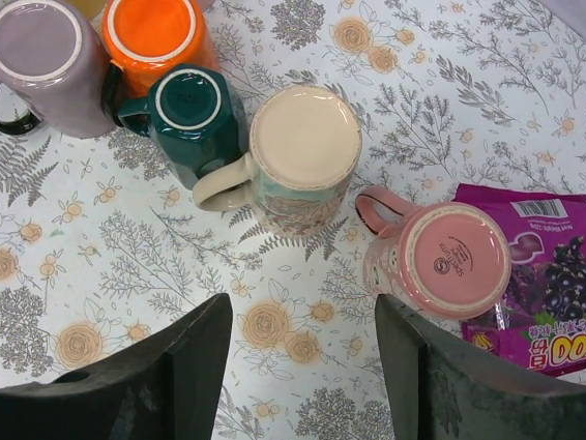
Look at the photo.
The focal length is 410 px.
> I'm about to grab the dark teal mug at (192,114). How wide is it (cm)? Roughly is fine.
7 cm.
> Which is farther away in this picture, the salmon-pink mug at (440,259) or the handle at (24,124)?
The handle.
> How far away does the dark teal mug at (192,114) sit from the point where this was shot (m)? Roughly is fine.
0.29 m.
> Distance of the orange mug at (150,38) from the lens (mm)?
324 mm.
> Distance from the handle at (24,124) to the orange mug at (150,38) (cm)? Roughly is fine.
16 cm.
